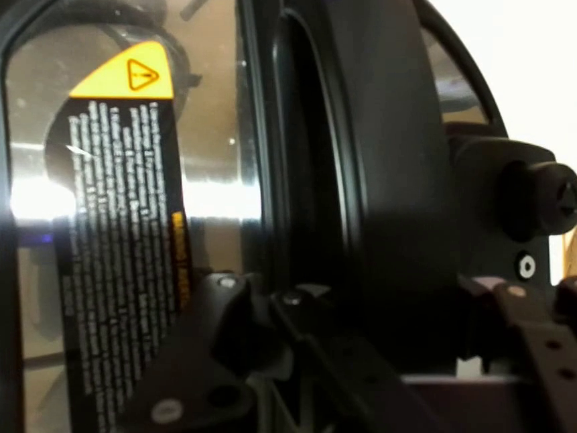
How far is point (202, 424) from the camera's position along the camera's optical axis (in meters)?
0.084

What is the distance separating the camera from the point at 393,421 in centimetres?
7.6

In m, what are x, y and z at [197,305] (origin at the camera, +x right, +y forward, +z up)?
(-0.022, 0.121, -0.022)

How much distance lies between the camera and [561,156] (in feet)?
1.110

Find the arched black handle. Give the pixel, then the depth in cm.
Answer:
(391, 151), 12.7 cm

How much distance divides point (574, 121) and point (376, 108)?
0.277 m

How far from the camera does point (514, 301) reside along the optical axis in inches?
4.70

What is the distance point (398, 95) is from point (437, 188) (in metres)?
0.027

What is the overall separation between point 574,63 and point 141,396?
0.358 meters

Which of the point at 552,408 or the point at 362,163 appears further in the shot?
the point at 362,163

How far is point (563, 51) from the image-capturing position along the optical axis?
1.091 ft

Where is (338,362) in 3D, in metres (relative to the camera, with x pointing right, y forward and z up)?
(0.009, 0.092, -0.028)

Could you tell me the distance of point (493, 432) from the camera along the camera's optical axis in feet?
0.270

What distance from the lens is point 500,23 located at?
0.332 metres

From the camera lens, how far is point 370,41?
0.129 m

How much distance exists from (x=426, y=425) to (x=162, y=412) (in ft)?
0.148
